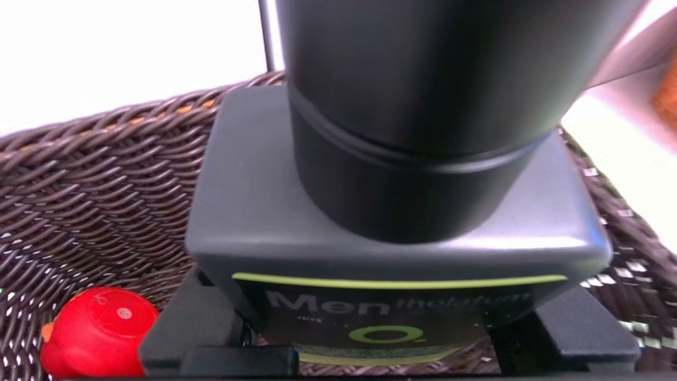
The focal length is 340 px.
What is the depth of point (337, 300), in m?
0.080
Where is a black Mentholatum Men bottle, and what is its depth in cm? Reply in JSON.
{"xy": [393, 224], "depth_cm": 6.4}
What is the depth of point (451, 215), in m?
0.062
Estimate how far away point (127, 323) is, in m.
0.161
